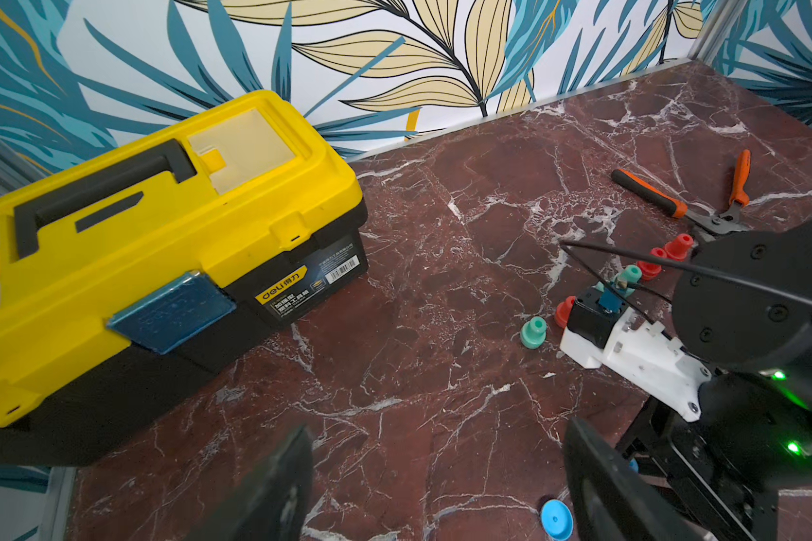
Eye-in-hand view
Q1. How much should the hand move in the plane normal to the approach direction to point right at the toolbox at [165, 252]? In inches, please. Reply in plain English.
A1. The alignment correction needed for the toolbox at [165, 252] in the gripper's own frame is 7.9 in left and 0.9 in down.

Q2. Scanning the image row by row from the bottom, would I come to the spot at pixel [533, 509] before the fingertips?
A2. Yes.

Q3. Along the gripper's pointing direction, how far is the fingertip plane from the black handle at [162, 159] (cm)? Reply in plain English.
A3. Ignoring sideways offset, the black handle at [162, 159] is ahead of the fingertips along the tool axis by 23.8 cm.

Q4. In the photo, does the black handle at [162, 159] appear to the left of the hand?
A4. Yes.

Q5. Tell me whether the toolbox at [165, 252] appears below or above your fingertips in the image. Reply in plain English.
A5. In the image, the toolbox at [165, 252] is above the fingertips.

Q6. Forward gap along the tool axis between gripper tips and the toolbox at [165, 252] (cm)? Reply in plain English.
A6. The remaining forward travel before the fingers are even with the toolbox at [165, 252] is 15.1 cm.

